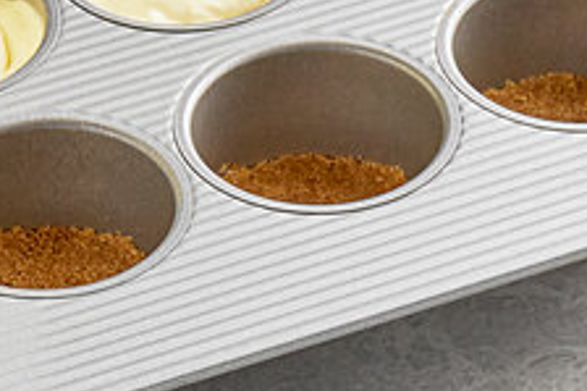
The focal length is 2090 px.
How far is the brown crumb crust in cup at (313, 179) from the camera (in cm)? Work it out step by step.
Edges: (222, 178), (407, 178)
Real size ≈ 9.4 cm
Size in the image = 407 − 222 = 185 px
Distance = focal length × real size / size in the image = 2090 × 9.4 / 185 = 106.2 cm
